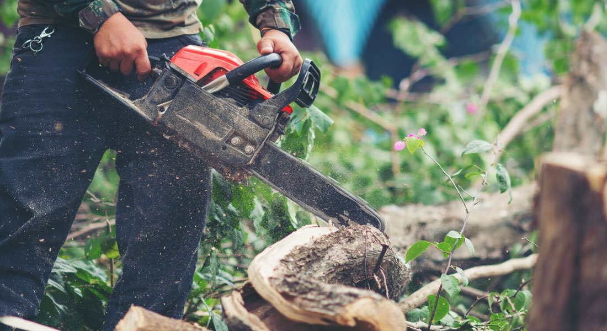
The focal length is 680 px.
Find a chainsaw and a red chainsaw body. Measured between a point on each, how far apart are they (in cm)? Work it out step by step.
Chainsaw: at (237, 123), depth ≈ 136.7 cm
Red chainsaw body: at (217, 68), depth ≈ 138.8 cm
Difference across the image ≈ 12.3 cm
Depth difference = 138.8 - 136.7 = 2.1 cm
Distance = √(difference across the image² + depth difference²) = √(12.3² + 2.1²) = 12.5 cm
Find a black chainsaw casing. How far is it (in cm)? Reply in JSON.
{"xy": [213, 115], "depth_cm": 136.9}
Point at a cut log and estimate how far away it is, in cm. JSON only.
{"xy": [322, 283], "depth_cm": 107.3}
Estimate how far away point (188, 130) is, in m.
1.373
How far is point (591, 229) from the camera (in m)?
0.852
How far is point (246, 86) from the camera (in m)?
1.395
